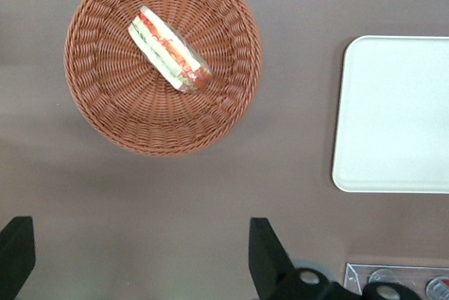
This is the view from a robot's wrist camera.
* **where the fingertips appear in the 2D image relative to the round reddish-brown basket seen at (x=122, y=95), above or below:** below
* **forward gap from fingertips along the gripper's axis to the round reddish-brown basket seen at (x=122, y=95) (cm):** 43.9
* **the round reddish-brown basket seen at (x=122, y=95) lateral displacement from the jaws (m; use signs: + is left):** 0.066
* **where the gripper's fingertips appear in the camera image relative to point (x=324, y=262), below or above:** above
